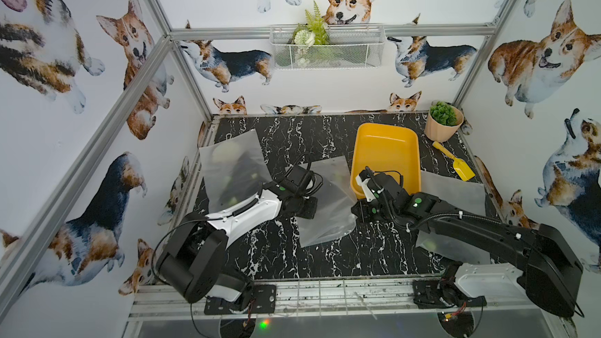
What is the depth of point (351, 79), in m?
1.14
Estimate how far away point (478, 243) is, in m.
0.50
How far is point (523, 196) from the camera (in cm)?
87.7
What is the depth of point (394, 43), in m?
1.01
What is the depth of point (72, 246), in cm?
56.5
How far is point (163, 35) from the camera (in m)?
0.92
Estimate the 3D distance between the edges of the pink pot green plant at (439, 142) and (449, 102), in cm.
17.3
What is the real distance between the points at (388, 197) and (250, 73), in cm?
78.7
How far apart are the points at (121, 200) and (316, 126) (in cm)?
75.4
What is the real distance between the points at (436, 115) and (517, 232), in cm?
66.9
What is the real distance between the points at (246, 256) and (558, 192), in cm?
96.0
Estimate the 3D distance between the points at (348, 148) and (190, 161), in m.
0.68
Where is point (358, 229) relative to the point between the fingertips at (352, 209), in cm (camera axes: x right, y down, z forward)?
2.6, 8.7, 6.7
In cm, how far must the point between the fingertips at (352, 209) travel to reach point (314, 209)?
12.9
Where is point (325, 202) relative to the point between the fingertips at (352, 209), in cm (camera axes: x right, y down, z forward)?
-8.5, 0.2, 10.0
